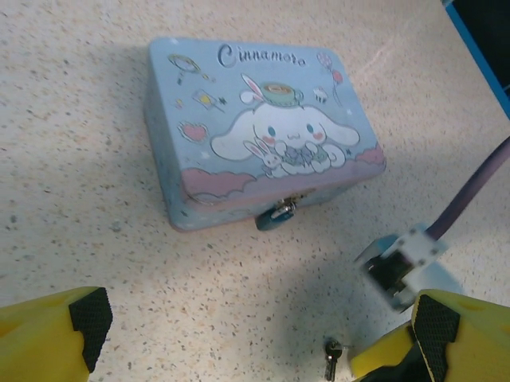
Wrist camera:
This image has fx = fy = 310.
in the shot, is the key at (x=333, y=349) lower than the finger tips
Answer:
yes
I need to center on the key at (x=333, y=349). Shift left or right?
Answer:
right
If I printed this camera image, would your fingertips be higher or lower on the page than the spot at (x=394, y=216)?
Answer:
lower
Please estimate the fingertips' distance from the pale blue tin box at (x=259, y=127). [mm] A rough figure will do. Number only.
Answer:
149
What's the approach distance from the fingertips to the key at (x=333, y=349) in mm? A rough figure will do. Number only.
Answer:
101
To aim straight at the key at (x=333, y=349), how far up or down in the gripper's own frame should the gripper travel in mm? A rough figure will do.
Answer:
down by 160
